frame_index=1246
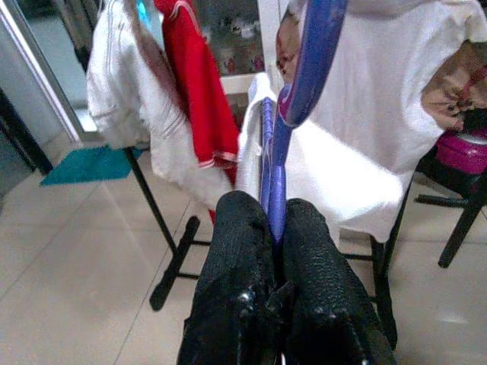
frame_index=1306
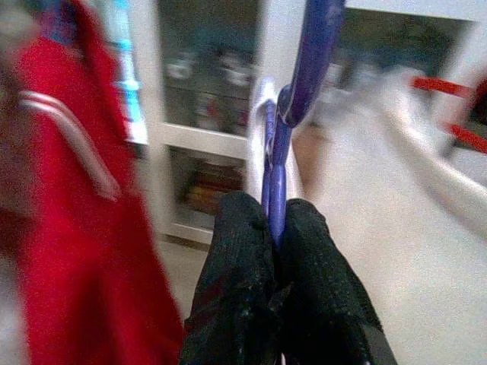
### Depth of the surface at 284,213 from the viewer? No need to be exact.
The estimated depth of the surface at 284,213 from the camera is 8 centimetres.

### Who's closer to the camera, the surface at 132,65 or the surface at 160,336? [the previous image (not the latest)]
Comparing the surface at 132,65 and the surface at 160,336, the smaller distance from the camera belongs to the surface at 132,65.

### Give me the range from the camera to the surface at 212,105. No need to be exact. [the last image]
The camera is separated from the surface at 212,105 by 89 centimetres.

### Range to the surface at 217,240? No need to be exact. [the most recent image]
The range from the camera to the surface at 217,240 is 7 centimetres.

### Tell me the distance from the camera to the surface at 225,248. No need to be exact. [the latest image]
The range from the camera to the surface at 225,248 is 7 centimetres.

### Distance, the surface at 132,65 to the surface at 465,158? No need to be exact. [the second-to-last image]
distance from the surface at 132,65 to the surface at 465,158 is roughly 99 centimetres

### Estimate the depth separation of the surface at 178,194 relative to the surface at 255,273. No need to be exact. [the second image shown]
The surface at 178,194 is farther from the camera than the surface at 255,273 by 100 centimetres.

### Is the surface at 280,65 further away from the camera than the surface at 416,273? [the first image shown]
No.

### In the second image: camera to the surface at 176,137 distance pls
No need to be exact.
From the lens, the surface at 176,137 is about 88 centimetres away.

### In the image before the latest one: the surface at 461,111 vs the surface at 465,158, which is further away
In terms of distance to the camera, between the surface at 461,111 and the surface at 465,158 the larger belongs to the surface at 465,158.

